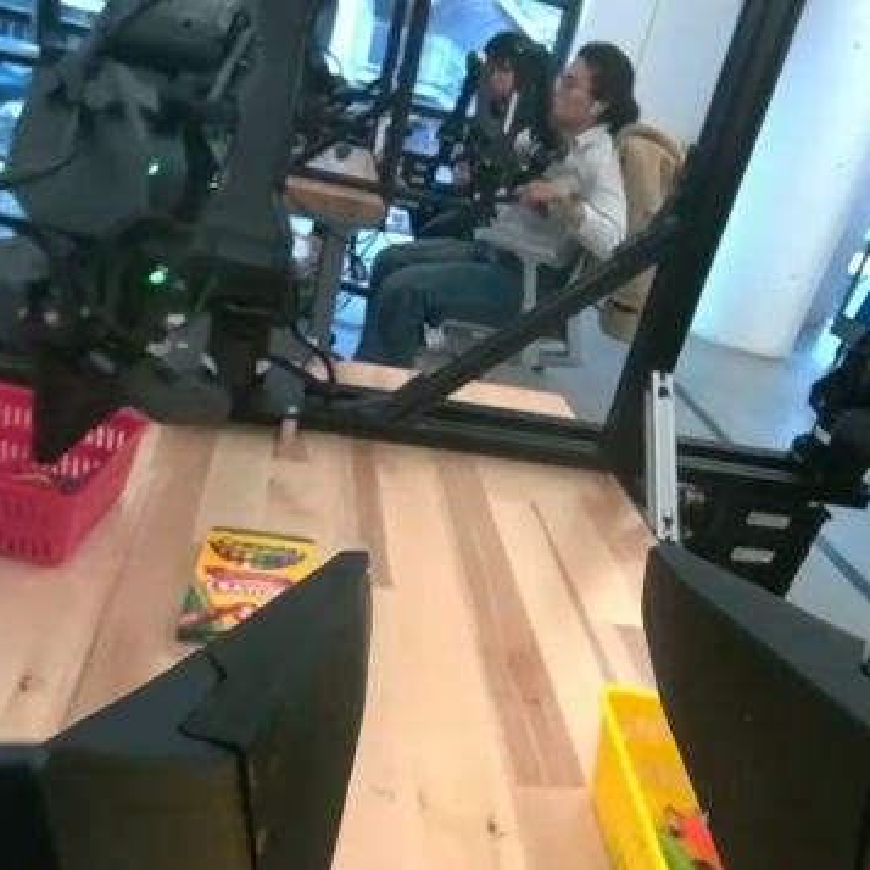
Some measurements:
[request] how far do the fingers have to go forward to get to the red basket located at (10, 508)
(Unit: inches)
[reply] 11.9 inches
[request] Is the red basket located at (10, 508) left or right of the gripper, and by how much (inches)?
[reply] 10.0 inches left
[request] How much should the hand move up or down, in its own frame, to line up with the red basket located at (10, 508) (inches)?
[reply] 5.0 inches down
